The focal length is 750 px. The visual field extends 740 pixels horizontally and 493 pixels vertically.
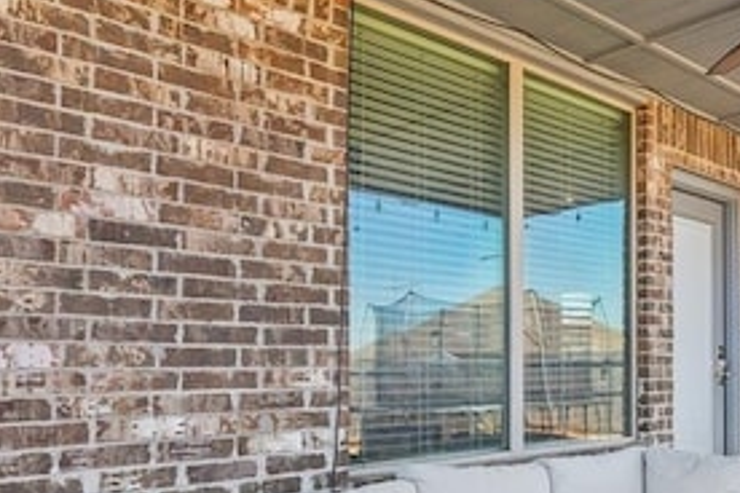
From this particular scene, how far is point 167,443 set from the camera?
8.96 feet

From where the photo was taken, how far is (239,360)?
291cm

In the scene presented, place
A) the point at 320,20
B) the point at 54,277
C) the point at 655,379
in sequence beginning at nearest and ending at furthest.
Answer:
the point at 54,277 < the point at 320,20 < the point at 655,379

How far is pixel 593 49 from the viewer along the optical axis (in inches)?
154

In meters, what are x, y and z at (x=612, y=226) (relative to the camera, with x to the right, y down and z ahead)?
(1.47, -0.13, 4.38)

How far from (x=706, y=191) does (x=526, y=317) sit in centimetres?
195

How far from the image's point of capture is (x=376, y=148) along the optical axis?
3.54 metres

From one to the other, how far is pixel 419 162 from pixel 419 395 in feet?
3.61

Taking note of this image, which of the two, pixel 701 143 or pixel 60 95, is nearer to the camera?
pixel 60 95

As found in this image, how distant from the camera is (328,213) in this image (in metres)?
3.20

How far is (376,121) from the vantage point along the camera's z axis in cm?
356

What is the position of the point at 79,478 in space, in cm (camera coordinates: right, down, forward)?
(-88, 75, 257)

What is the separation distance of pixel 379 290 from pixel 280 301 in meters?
0.54

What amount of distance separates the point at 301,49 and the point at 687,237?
2.99 metres

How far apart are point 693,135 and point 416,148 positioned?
2135 mm

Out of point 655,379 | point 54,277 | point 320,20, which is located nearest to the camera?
point 54,277

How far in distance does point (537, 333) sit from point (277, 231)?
5.24ft

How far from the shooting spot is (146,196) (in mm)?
2806

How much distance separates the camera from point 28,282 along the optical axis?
258cm

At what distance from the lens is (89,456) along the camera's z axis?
2594 millimetres

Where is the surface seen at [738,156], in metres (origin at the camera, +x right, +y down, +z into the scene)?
(2.59, -0.66, 4.97)

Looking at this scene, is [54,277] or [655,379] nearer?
[54,277]
